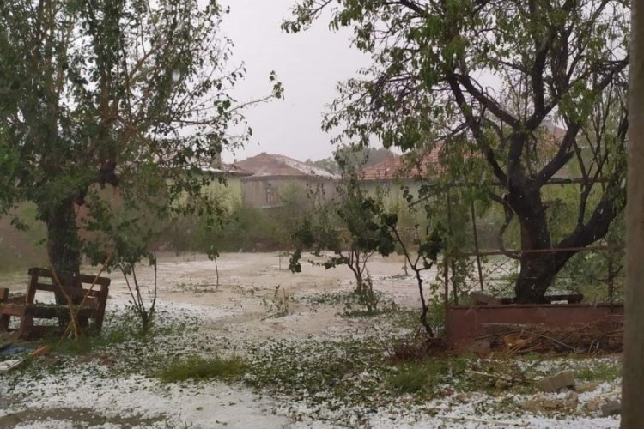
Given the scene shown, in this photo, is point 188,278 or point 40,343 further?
point 188,278

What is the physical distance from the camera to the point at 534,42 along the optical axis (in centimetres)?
763

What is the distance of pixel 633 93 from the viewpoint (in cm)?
303

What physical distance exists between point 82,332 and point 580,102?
642 cm

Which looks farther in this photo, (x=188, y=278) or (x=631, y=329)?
(x=188, y=278)

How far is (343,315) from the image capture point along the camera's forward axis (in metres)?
10.3

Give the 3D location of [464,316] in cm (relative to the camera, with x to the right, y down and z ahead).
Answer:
(155, 111, 700)

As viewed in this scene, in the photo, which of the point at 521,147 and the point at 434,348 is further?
the point at 521,147

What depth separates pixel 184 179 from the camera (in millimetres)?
8531

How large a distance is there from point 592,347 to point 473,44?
12.3 ft

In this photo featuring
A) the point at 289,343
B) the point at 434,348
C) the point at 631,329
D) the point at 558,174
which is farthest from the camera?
the point at 558,174

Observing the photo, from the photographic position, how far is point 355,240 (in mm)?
9188

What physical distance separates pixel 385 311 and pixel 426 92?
403cm

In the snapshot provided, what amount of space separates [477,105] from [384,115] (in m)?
1.24

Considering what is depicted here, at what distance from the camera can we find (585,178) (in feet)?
26.6

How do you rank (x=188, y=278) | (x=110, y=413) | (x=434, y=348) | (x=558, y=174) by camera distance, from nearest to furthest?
(x=110, y=413)
(x=434, y=348)
(x=558, y=174)
(x=188, y=278)

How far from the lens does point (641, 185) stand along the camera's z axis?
2949mm

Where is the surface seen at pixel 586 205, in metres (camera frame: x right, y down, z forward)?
(3.59, -0.12, 8.70)

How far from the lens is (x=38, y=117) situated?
304 inches

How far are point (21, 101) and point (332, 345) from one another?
4.74m

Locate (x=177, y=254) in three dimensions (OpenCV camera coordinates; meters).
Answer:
(-4.54, 1.25, 20.12)

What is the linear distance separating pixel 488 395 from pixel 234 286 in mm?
10599

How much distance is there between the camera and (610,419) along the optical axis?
164 inches
